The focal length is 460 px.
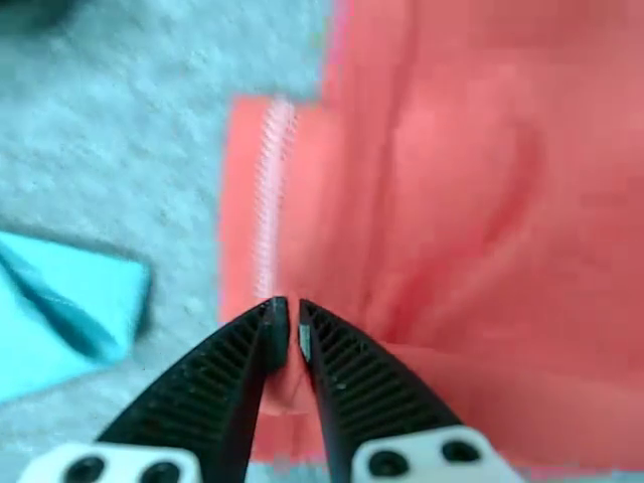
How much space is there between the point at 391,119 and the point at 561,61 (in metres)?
0.054

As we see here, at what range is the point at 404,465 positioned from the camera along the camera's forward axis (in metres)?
0.073

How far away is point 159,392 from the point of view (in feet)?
0.300

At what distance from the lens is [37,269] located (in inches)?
5.19

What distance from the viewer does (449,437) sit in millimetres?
77

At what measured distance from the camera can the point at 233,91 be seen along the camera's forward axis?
133 mm

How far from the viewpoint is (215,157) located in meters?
0.136

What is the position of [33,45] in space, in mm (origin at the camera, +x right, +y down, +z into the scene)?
(-78, -54, 129)

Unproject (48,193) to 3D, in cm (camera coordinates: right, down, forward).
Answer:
(-7.7, -1.3, 13.5)

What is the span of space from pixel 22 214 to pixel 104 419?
6.8cm

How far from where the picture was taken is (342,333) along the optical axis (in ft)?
0.382

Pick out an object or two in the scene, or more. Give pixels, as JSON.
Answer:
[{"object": "red shirt", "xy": [473, 200]}]

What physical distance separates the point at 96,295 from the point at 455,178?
111 mm

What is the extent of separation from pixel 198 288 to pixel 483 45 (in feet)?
0.367

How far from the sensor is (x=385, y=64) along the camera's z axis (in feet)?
0.432
